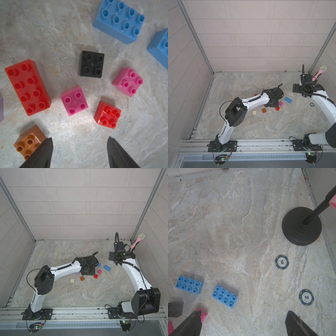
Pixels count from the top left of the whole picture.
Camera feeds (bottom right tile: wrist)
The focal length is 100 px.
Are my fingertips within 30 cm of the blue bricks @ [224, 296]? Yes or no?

yes

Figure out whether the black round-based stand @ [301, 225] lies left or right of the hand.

right

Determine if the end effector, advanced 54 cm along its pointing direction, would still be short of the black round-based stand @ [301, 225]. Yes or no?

no

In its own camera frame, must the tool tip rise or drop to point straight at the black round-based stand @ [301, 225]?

up

